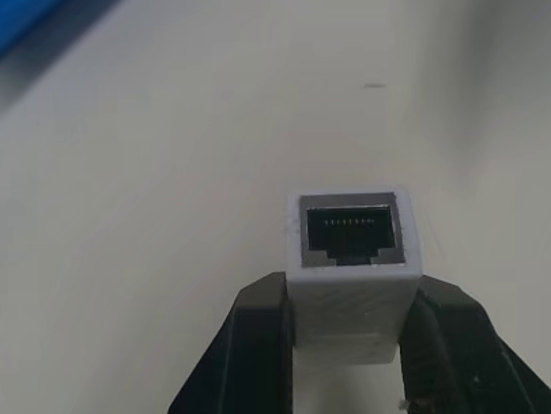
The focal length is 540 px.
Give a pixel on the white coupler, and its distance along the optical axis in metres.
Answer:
(353, 267), 0.082 metres

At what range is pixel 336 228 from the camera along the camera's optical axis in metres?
0.09

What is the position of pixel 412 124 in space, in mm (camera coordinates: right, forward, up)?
(45, 177, 27)

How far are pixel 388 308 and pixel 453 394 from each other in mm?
25

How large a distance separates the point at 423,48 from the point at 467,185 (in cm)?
6.4

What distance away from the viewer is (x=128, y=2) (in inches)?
8.33

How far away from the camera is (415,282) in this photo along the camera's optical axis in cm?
8.1

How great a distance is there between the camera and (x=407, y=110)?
18.0 cm

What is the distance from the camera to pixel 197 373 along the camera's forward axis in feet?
0.22

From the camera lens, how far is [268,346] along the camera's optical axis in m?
0.07

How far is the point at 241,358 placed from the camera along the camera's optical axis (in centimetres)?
7.0

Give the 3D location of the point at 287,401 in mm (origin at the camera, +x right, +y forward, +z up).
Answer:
(2, 66, -24)

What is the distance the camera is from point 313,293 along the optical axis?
0.278 ft
